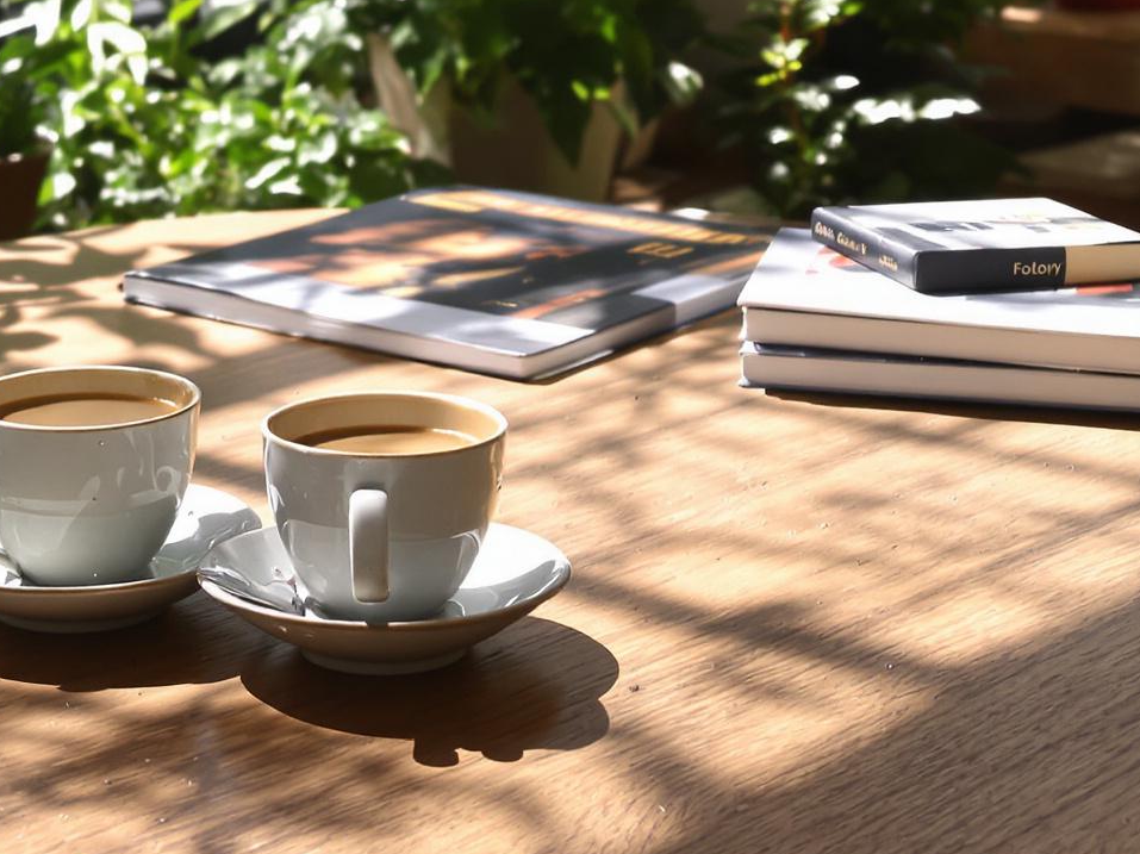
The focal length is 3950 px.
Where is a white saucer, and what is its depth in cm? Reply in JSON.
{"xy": [73, 600], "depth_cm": 154.6}
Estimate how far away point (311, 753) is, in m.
1.475
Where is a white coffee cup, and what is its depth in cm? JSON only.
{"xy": [69, 472], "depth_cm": 154.6}
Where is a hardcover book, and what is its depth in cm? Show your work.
Location: (471, 279)
Edges: (120, 285), (757, 261)
Size in the image = √((757 − 120)² + (285 − 261)²) = 637 px
True size ≈ 31.9 cm
Depth = focal length × true size ÷ size in the image = 3950 × 31.9 ÷ 637 = 197.8 cm
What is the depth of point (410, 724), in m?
1.495
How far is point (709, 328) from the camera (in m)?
1.932
